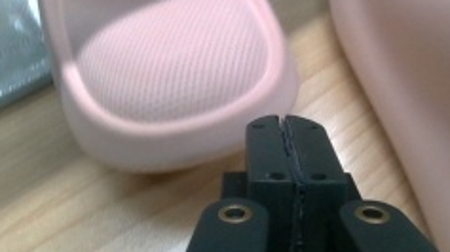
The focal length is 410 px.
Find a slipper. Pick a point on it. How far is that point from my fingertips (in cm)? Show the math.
Where the fingertips would meet: pixel (291, 164), depth ≈ 11.2 cm
Slipper: pixel (175, 69), depth ≈ 13.7 cm
Forward = object depth − fingertip depth = 13.7 − 11.2 = 2.5 cm
Right of the fingertips ≈ -3.6 cm
Down from the fingertips ≈ -3.1 cm
Straight-line distance = √(forward² + right² + down²) = √(2.5² + (-3.6)² + (-3.1)²) = 5.4 cm
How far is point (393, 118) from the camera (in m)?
0.168
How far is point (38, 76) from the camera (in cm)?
18.5
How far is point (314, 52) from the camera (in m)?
0.205
